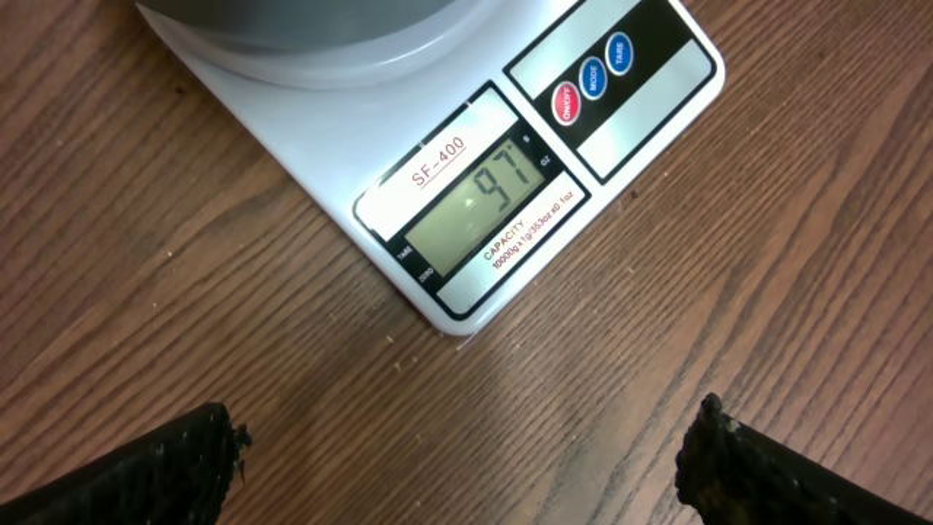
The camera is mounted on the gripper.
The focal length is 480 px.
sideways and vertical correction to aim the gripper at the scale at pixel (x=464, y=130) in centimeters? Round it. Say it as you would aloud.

Zero centimetres left; four centimetres up.

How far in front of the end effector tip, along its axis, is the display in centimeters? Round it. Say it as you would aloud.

Nine centimetres.

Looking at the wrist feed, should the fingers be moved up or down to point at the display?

Up.

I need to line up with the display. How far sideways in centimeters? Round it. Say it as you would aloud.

One centimetre right.

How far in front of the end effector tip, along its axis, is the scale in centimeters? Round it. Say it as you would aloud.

Ten centimetres.

